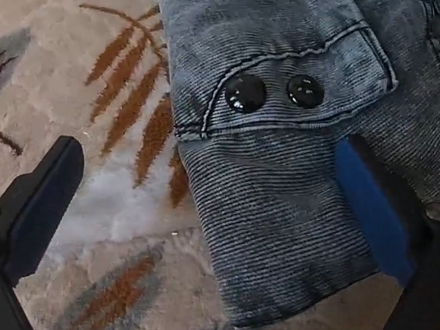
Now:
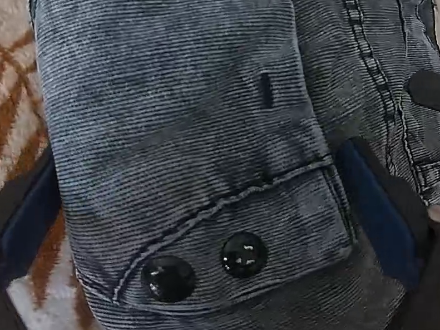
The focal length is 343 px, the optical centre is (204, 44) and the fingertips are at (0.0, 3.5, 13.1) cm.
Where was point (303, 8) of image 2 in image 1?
out of view
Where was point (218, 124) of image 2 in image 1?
[282, 10]
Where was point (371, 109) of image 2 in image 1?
[407, 7]
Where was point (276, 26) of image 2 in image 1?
out of view
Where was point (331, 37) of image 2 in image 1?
out of view
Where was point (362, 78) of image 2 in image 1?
out of view
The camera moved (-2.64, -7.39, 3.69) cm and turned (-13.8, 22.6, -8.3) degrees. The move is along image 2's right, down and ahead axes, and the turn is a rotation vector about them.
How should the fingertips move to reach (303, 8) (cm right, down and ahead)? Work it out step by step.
Match in image 1: out of view, so can't triangulate
Depth by eye ≈ 12.5 cm
Right of the camera = (x - centre x) · depth / focal length = (303 - 204) · 12.5 / 343 = 3.6 cm
Down from the camera = (y - centre y) · depth / focal length = (8 - 44) · 12.5 / 343 = -1.3 cm
From the fingertips = (right, down, depth) - fingertips = (3.6, -1.3, 12.5) - (0.0, 3.5, 13.1) = (3.6, -4.8, -0.6) cm
Between the fingers? no
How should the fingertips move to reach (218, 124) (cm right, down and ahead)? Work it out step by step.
Match in image 1: (282, 10)
Lens distortion: small
Without the rotation = (282, 10) rotated by (13.8, -22.6, 8.3) degrees = (156, -75)
Shift in y = -75 - 124 = -199 px
Pixels from centre = -75 - 44 = -119 px
Depth = (focal length · move down - pixels from centre · move ahead) / shift = (343 · (-7.39) - (-119) · 3.69) / (-199) = (-2534.77 - (-439.11)) / (-199) = -2095.66 / (-199) = 10.5 cm
Right of the camera = (x - centre x) · depth / focal length = (218 - 204) · 10.5 / 343 = 0.4 cm
Down from the camera = (y - centre y) · depth / focal length = (124 - 44) · 10.5 / 343 = 2.4 cm
From the fingertips = (right, down, depth) - fingertips = (0.4, 2.4, 10.5) - (0.0, 3.5, 13.1) = (0.4, -1.1, -2.6) cm
Between the fingers? maybe
